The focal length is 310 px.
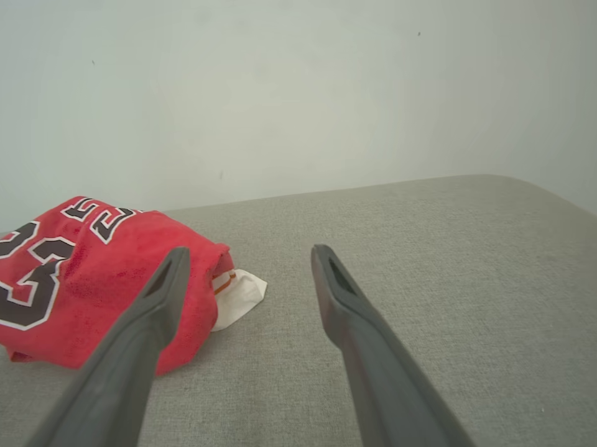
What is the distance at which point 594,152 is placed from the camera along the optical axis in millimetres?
661

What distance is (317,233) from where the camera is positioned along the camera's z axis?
1.162 ft

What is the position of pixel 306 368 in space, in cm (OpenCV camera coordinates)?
(0.6, 10.2, 20.7)

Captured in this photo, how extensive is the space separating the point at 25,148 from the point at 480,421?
83.0 centimetres

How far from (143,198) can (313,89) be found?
414 mm

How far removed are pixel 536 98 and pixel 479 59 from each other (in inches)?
5.46

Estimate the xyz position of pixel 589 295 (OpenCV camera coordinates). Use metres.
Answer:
(0.232, 0.057, 0.256)

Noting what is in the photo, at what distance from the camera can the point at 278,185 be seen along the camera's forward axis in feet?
2.129

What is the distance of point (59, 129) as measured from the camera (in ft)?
1.857

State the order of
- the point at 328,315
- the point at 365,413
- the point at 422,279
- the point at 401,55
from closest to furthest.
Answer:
1. the point at 365,413
2. the point at 328,315
3. the point at 422,279
4. the point at 401,55

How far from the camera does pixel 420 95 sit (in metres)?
0.596

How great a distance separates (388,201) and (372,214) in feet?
0.157

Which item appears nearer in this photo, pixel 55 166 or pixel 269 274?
pixel 269 274

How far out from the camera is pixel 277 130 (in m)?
0.601

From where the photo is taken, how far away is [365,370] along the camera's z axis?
6.7 centimetres

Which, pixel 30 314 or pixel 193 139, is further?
pixel 193 139

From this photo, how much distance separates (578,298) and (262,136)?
0.511 m

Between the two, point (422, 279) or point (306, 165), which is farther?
point (306, 165)

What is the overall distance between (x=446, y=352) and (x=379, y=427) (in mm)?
185

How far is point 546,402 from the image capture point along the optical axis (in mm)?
184

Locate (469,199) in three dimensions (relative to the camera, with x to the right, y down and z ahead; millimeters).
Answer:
(217, -30, 416)

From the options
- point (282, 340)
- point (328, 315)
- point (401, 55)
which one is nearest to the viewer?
point (328, 315)

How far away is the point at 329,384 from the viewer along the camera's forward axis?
197 millimetres
